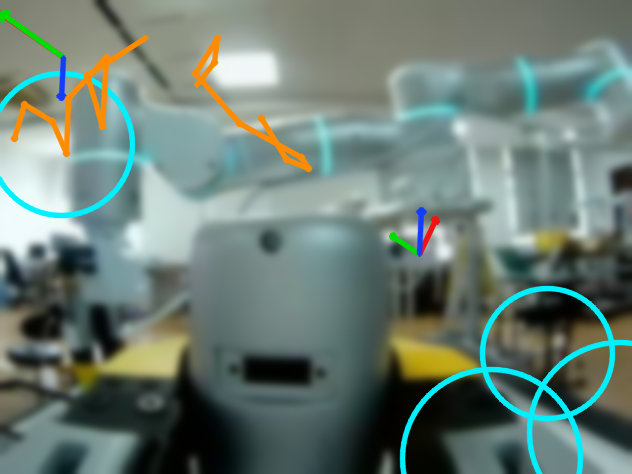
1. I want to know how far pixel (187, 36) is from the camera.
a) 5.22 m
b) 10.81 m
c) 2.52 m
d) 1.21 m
c
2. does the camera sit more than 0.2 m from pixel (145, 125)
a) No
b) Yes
b
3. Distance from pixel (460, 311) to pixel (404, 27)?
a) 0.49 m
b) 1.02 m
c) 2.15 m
c
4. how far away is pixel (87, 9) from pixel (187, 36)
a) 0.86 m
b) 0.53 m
a
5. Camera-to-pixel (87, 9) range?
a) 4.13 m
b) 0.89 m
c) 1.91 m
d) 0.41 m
c
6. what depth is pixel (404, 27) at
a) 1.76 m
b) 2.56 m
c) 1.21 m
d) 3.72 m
b
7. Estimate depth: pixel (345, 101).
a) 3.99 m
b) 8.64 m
a
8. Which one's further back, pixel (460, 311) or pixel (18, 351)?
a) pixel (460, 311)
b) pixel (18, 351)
a
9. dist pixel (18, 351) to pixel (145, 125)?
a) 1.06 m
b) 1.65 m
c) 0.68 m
b
